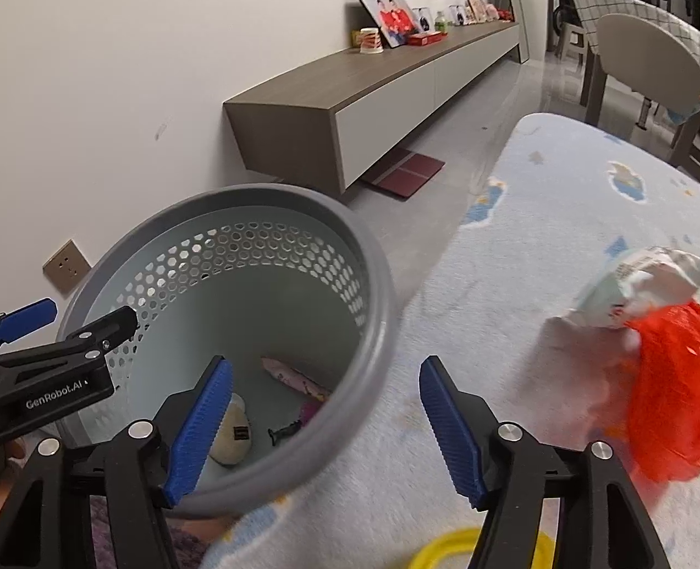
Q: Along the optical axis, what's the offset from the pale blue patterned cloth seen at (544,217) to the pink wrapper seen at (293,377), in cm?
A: 16.0
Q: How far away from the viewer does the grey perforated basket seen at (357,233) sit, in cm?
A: 22.2
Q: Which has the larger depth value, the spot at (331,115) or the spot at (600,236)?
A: spot at (331,115)
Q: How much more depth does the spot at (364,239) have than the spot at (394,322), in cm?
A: 3.3
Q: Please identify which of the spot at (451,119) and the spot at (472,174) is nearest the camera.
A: spot at (472,174)
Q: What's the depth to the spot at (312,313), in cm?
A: 34.6
